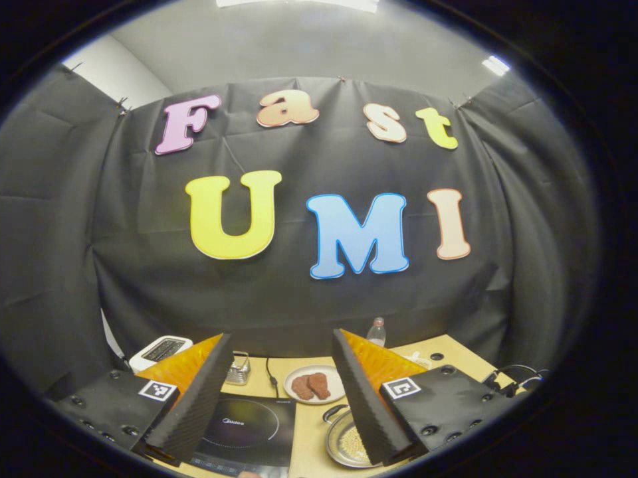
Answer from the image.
real distance point 256,292 to point 322,254 (centimeters):
27.2
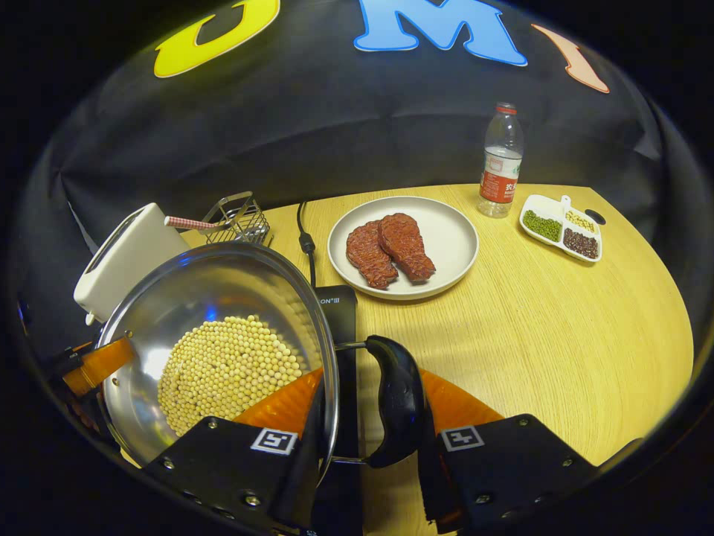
real distance the pot at pixel 213,298 to the divided dish at pixel 559,237 (centimeters):
48.5
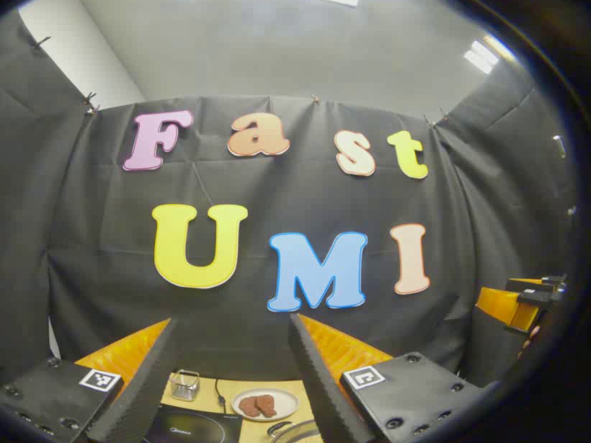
real distance point 202,305 to the small metal holder at pixel 184,385 (centimeters):
33.9
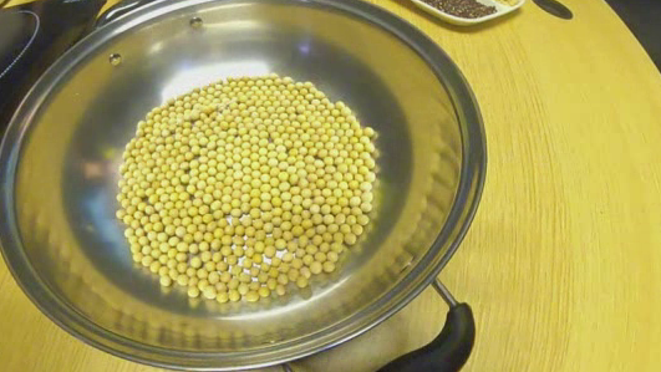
real distance the wide steel pot at pixel 52,188 to point 341,289 (centimeters):
18.1
